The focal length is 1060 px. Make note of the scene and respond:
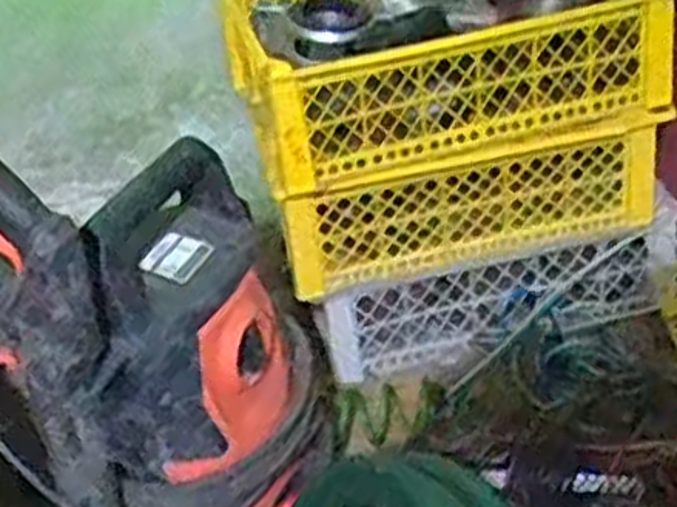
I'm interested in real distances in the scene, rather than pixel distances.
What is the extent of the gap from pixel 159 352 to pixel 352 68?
0.353 metres

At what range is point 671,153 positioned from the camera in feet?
4.045

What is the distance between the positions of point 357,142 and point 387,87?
6.4cm

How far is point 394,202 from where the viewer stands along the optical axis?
1121 mm

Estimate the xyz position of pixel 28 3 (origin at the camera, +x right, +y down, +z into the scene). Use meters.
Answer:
(-0.349, -0.283, 1.227)

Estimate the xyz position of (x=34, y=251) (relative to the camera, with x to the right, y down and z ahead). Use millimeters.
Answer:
(-196, -1, 708)

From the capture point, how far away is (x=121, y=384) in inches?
31.10

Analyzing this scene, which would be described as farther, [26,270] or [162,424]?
[162,424]

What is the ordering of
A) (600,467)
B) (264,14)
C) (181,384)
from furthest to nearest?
(264,14)
(600,467)
(181,384)

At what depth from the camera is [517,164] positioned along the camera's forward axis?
3.711ft

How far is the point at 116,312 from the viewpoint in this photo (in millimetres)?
775

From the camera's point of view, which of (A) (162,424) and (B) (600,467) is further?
(B) (600,467)

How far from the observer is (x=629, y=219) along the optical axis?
1199mm

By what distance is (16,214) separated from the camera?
0.710 m

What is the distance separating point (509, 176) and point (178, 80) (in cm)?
44.4

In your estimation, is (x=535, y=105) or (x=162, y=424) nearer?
(x=162, y=424)

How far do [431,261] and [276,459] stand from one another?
13.90 inches

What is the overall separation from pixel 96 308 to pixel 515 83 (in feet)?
1.706

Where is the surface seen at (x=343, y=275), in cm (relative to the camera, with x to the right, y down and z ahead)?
(0.5, 2.3, 114.4)

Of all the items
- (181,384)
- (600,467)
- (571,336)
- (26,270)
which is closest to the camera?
(26,270)

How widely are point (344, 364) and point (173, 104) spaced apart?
0.390 metres

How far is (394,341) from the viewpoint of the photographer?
1.229 metres

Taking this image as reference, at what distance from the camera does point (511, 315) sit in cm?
122.8
